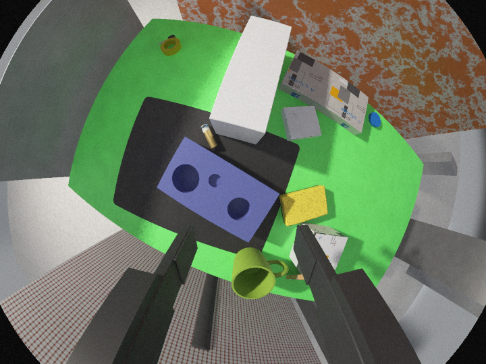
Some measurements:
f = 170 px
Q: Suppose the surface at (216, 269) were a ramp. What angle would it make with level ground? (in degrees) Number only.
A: 0
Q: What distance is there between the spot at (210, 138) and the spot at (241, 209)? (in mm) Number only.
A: 148
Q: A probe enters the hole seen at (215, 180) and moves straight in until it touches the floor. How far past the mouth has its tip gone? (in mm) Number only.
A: 9
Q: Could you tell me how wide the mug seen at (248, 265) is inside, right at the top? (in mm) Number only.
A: 72
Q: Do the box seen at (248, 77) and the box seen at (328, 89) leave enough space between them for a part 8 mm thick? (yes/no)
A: yes
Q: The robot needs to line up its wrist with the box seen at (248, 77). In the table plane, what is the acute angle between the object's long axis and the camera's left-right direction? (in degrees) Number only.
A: 75
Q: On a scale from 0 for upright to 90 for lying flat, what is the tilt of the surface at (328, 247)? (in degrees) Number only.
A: 90
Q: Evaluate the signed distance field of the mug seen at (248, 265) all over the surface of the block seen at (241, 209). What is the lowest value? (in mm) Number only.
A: 31
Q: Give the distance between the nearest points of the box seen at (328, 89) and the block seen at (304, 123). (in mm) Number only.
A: 7
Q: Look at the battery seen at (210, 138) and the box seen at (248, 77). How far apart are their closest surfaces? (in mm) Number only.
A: 7
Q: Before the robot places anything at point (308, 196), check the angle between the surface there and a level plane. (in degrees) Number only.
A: 0
